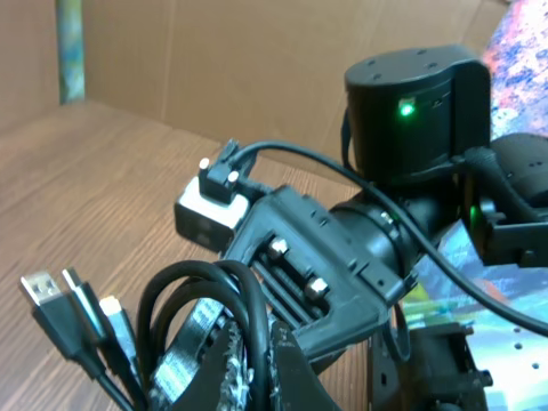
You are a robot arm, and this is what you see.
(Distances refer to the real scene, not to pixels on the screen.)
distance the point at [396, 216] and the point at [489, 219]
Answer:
around 0.05 m
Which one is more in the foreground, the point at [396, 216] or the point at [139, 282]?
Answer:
the point at [396, 216]
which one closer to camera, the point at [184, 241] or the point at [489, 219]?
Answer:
the point at [489, 219]
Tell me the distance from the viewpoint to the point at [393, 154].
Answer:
around 0.20 m
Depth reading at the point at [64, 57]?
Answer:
around 0.82 m
